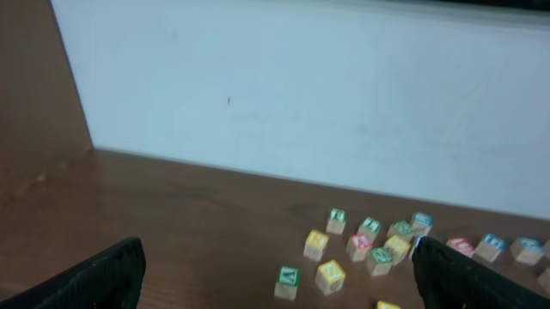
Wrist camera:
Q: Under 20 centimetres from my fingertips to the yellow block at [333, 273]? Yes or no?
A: no
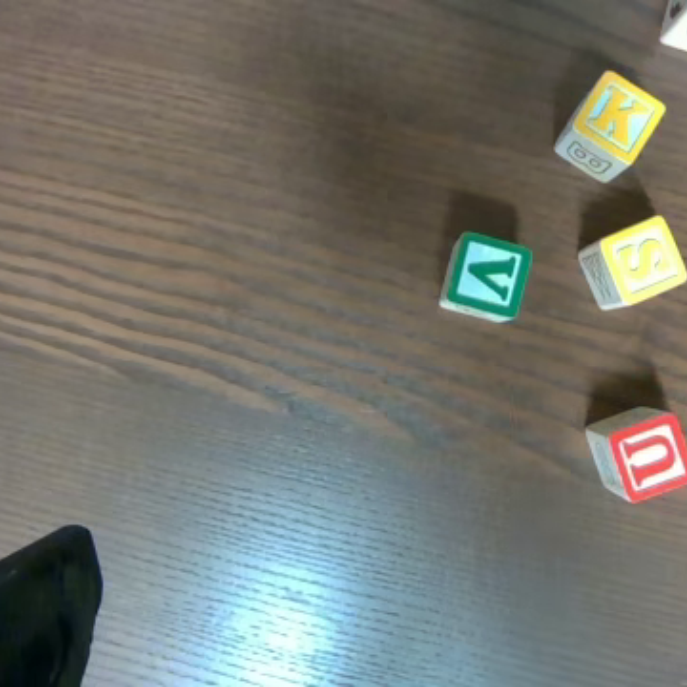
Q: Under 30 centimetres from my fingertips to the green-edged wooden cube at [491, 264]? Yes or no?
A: yes
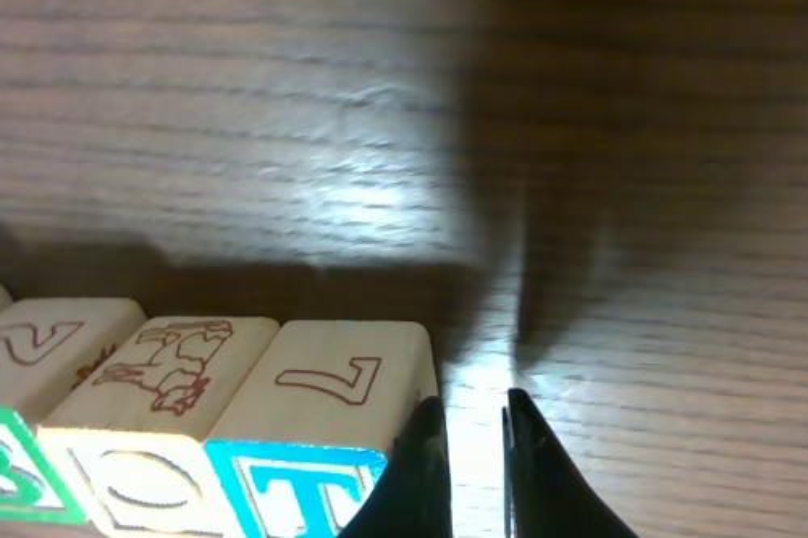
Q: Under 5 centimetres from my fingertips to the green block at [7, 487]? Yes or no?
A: no
